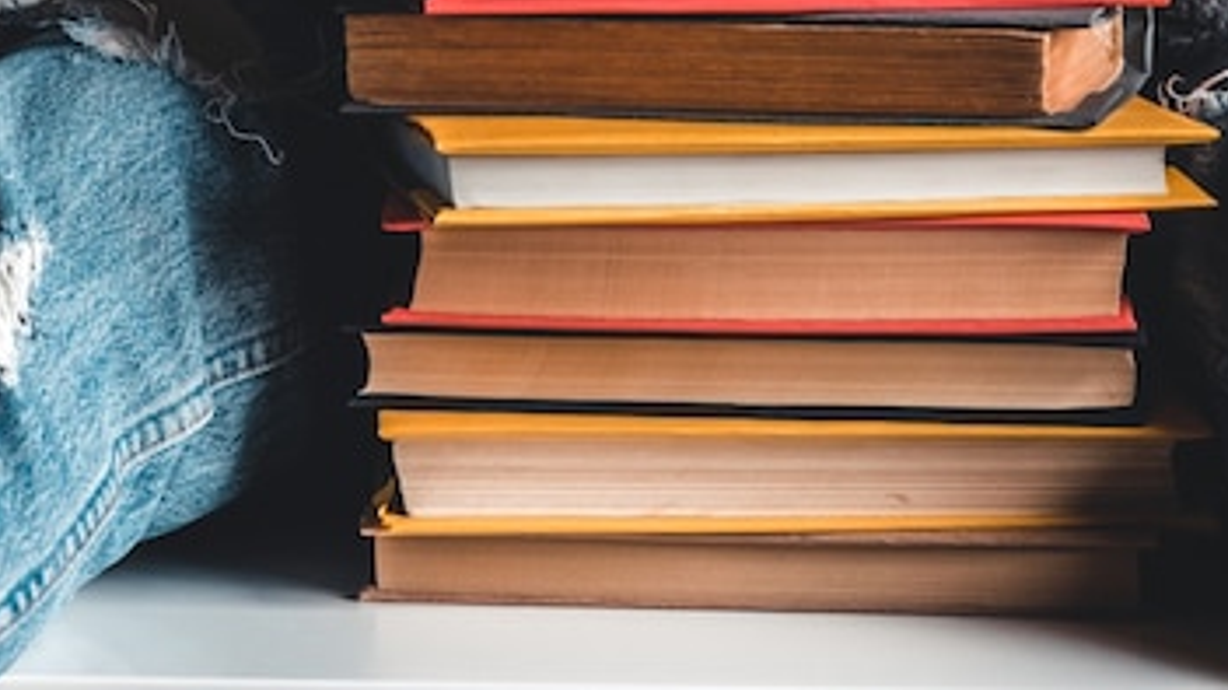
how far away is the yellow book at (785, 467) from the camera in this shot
Maybe 99.8 cm.
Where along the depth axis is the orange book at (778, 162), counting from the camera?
Somewhere near 96.8 cm.
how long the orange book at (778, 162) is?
Looks like 20.9 cm.
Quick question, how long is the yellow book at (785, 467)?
About 21.0 cm.
